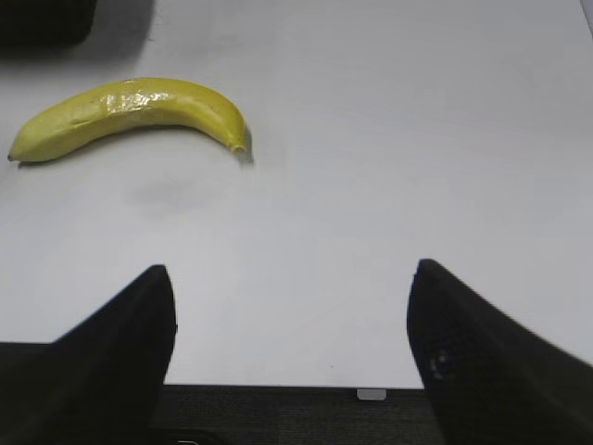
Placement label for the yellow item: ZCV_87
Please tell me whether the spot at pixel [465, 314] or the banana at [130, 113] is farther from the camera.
banana at [130, 113]

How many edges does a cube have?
A cube has twelve edges.

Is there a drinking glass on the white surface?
No, there is not.

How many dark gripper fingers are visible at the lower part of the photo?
There are two dark gripper fingers visible.

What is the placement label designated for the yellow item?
ZCV_87

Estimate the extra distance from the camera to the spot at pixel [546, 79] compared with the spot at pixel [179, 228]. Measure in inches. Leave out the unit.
2.2

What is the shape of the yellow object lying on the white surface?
Elongated and curved

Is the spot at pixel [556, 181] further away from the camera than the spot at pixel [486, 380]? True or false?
True

